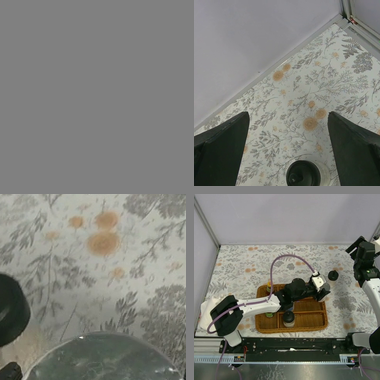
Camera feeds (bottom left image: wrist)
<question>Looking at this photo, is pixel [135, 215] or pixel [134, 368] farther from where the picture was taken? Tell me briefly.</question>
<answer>Pixel [135, 215].</answer>
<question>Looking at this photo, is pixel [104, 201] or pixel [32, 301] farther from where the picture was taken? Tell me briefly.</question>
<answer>Pixel [104, 201].</answer>
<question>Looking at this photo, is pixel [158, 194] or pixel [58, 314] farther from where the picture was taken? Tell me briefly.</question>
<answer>Pixel [158, 194].</answer>
